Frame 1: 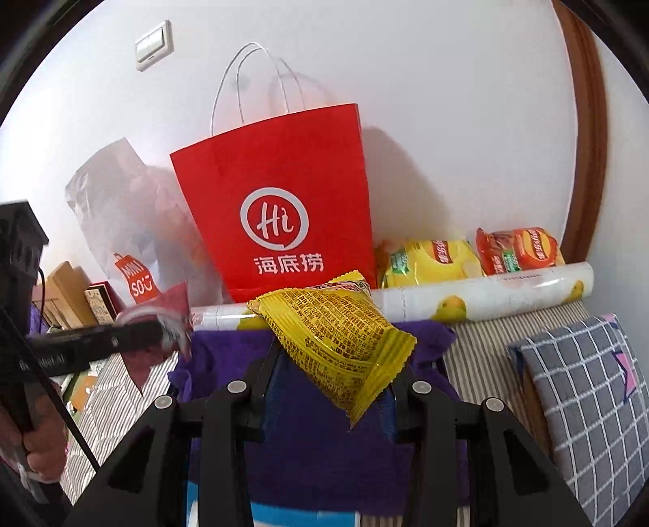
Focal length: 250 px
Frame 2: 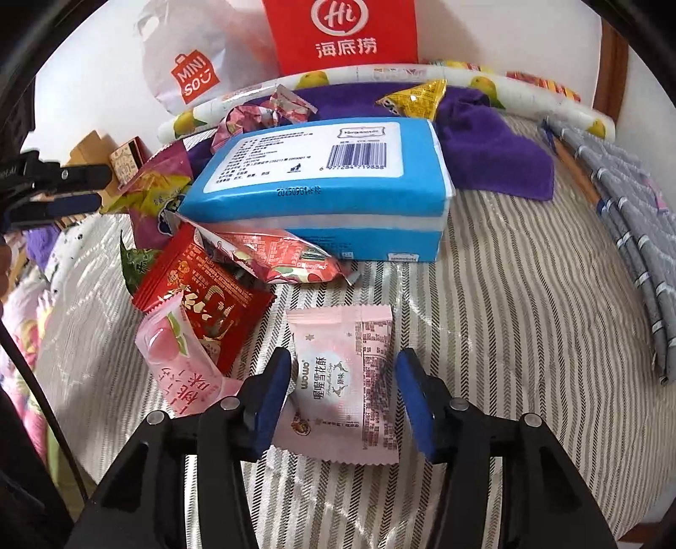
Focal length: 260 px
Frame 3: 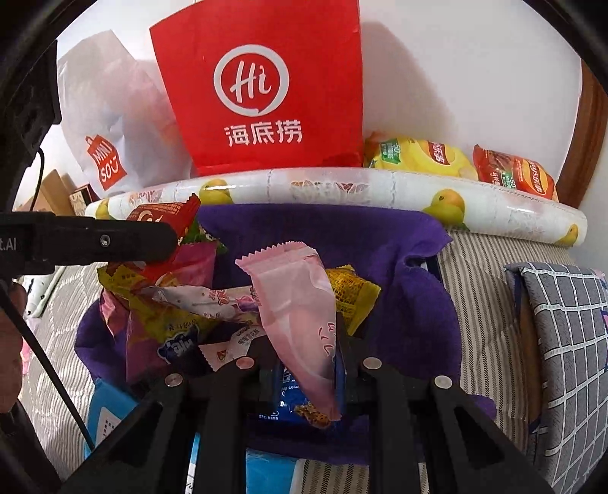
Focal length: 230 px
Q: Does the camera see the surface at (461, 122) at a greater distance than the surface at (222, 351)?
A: Yep
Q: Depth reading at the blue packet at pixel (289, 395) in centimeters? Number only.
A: 13.4
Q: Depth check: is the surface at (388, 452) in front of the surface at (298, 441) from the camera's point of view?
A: Yep
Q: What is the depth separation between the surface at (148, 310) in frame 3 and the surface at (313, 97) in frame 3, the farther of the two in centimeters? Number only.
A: 7.2
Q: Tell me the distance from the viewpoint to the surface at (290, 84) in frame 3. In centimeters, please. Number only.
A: 18.3
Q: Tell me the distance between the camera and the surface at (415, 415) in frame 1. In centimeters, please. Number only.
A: 6.7
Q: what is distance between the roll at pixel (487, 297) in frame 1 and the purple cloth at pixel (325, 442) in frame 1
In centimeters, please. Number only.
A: 25.5
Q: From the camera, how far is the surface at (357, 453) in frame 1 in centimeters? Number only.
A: 19.8
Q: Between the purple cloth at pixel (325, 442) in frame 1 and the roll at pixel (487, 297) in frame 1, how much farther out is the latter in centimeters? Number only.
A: 5.8
